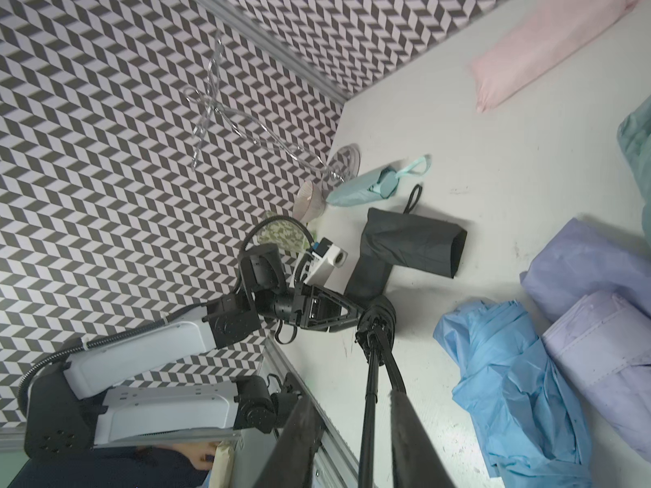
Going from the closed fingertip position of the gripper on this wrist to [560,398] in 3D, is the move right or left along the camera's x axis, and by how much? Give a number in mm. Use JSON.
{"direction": "right", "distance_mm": 172}

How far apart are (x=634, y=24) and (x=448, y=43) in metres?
0.28

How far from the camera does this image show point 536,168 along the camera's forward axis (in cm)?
30.4

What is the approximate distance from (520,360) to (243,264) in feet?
1.18

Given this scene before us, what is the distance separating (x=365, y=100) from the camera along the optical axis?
0.69m

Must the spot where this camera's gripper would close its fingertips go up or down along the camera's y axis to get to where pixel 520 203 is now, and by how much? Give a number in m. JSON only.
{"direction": "up", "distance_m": 0.096}

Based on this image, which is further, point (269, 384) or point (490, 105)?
point (269, 384)

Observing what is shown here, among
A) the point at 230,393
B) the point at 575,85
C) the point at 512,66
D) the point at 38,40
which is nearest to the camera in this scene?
the point at 575,85

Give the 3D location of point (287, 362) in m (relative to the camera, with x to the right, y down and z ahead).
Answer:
(-0.089, 0.264, 0.643)

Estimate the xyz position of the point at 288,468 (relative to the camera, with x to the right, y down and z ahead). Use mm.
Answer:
(-9, 50, 63)

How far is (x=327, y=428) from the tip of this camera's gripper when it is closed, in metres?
0.44

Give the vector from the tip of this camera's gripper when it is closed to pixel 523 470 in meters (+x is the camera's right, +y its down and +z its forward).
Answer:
(0.139, 0.098, 0.093)

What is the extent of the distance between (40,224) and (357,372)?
2.253 feet

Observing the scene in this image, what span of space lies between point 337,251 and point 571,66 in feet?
1.15

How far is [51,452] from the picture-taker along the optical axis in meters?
0.35

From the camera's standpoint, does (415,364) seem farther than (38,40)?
No

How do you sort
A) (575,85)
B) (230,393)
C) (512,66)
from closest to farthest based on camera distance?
(575,85) → (512,66) → (230,393)

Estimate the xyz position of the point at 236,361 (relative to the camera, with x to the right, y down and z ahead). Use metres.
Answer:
(-0.260, 0.323, 0.793)

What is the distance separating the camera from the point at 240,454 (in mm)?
706

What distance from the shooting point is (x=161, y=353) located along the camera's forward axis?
1.271 feet

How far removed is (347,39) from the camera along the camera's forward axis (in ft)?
2.02

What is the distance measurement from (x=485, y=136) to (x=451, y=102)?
0.11 meters

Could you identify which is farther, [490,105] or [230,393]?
[230,393]

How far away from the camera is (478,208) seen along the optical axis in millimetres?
348

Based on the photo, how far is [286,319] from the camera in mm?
424

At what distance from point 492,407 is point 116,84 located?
81.8 centimetres

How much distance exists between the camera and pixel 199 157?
0.68 metres
